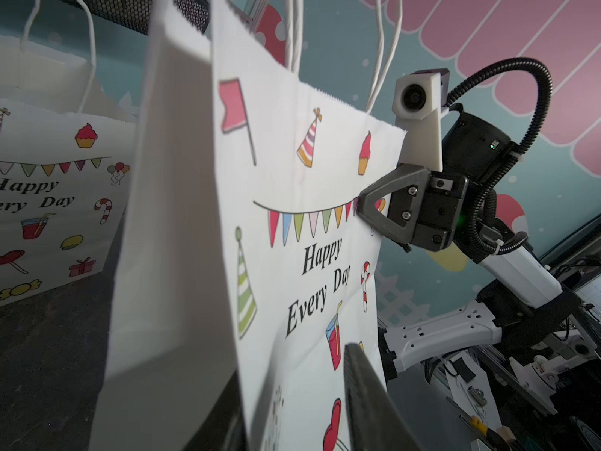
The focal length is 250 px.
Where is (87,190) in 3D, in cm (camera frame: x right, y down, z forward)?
(-26.1, -4.0, 30.6)

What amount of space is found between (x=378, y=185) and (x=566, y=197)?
2.136ft

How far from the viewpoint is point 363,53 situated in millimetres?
644

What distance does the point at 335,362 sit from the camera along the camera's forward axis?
18.8cm

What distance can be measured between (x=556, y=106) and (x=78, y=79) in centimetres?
86.8

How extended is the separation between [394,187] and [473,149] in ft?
0.434

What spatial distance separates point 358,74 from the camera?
661 mm

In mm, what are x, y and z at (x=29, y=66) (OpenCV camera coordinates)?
(-322, -176, 292)

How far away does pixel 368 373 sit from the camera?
7.6 cm

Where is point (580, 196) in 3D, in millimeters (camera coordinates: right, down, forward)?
(621, -61, 557)

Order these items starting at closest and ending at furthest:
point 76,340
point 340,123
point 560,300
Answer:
1. point 340,123
2. point 76,340
3. point 560,300

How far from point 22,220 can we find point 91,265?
144 mm

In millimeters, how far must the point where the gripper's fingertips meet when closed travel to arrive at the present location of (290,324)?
29

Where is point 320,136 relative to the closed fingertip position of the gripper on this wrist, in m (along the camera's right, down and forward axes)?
(0.010, -0.088, 0.023)

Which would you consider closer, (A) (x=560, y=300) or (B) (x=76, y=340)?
(B) (x=76, y=340)

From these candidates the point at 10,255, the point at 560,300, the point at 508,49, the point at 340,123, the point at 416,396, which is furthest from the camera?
the point at 416,396

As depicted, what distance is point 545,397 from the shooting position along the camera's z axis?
973 millimetres

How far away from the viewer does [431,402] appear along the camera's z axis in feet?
2.193

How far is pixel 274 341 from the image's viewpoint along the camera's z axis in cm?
10.3

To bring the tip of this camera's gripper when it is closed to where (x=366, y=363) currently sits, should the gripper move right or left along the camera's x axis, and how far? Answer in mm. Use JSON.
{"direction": "right", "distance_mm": 21}

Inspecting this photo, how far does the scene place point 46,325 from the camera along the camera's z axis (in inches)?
13.27

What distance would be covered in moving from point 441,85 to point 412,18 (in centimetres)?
52.4

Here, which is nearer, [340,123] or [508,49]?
[340,123]

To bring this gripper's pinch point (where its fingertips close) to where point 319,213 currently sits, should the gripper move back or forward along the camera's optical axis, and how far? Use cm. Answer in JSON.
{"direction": "forward", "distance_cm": 4.0}

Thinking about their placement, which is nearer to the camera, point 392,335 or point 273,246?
point 273,246

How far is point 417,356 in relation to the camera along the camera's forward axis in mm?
473

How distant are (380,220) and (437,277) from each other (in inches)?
23.98
